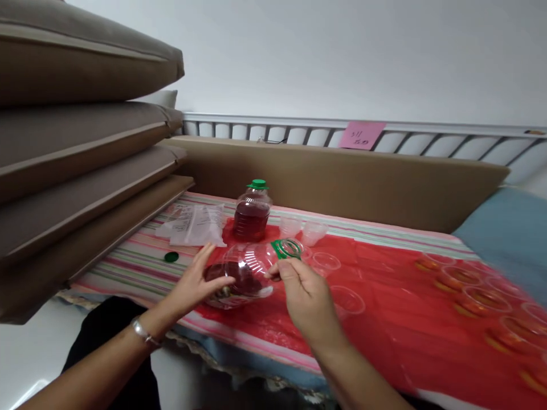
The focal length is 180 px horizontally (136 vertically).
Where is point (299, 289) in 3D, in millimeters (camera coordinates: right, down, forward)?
(26, 125, 214)

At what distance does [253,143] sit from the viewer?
2.787ft

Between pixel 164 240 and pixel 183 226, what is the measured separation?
95 mm

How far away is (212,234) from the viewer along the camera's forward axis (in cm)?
56.4

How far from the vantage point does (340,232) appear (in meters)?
0.78

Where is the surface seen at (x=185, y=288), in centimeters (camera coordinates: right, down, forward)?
(-12.9, 16.6, 24.4)

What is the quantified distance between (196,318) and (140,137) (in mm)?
615

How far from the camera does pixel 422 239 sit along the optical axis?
871 millimetres

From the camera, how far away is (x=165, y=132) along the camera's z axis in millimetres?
525

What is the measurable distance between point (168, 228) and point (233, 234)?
9.50 inches

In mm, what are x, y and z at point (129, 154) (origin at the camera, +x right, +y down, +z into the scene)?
(-424, -200, 444)

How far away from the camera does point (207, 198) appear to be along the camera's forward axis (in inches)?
34.60

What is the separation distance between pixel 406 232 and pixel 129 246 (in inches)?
43.19

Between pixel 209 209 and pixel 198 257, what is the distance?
426 millimetres

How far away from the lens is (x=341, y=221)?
89.7 cm

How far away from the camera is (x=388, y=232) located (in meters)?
0.87

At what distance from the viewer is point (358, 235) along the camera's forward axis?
0.79 metres

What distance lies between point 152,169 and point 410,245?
101.4 centimetres
